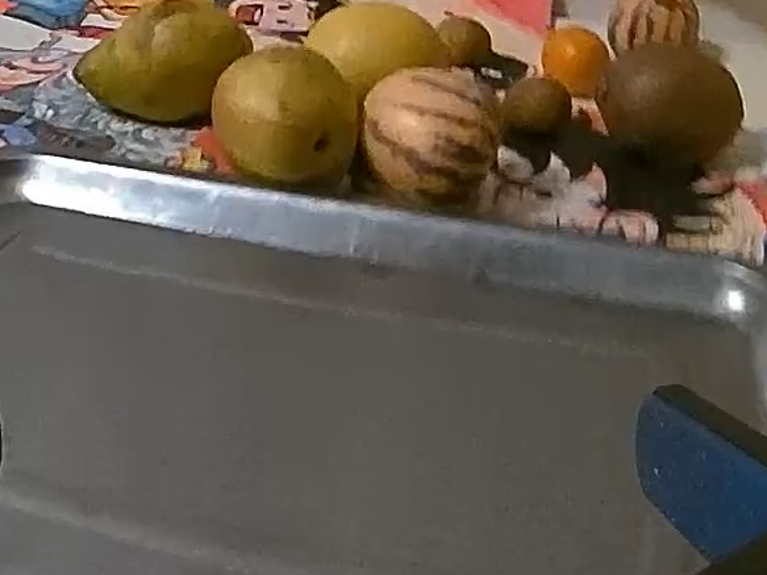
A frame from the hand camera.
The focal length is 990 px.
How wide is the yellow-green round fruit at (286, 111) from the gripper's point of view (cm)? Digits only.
5.2
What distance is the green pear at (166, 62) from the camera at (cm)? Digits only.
40.0
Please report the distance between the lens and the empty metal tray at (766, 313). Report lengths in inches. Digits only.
11.0
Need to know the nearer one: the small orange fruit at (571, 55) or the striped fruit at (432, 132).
striped fruit
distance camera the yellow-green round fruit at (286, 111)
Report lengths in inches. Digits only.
13.3
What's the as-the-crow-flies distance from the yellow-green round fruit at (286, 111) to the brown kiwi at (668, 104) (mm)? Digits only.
162
